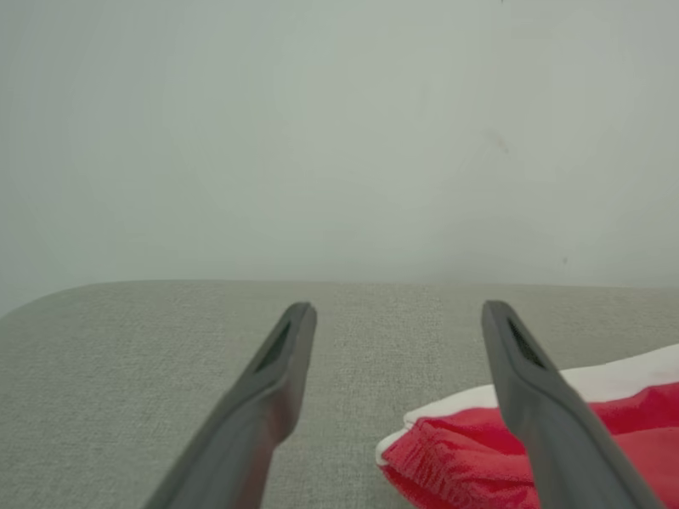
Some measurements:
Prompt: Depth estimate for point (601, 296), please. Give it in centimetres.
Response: 34.5 cm.

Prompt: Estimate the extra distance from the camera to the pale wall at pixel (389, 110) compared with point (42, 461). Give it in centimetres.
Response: About 33.0 cm further away.

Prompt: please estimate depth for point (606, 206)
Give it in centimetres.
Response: The depth is 57.2 cm.

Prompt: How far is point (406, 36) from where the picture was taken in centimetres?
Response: About 51.7 cm.

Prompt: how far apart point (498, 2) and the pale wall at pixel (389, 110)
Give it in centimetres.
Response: Close to 17.6 cm.

